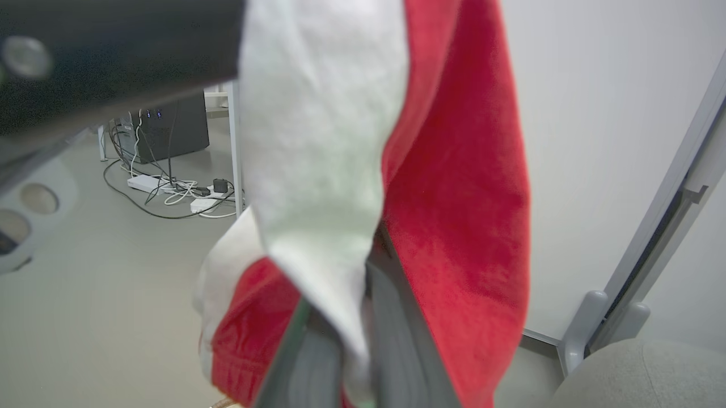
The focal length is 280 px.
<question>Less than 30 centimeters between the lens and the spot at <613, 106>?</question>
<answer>Nope.</answer>
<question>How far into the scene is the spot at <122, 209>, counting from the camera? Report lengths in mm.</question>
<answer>Around 1136 millimeters.</answer>
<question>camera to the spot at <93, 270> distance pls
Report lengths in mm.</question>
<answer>Around 810 millimeters.</answer>
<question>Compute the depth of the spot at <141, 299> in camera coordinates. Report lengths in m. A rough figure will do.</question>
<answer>Around 0.73 meters.</answer>
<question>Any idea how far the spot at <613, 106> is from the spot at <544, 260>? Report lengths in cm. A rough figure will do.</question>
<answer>Around 33 centimeters.</answer>
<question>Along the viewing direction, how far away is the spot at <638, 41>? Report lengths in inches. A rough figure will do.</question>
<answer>Around 17 inches.</answer>
